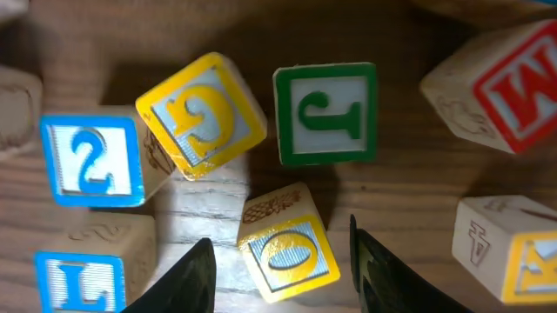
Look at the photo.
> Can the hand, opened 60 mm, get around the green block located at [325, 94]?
Yes.
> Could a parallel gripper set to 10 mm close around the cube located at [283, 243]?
No.
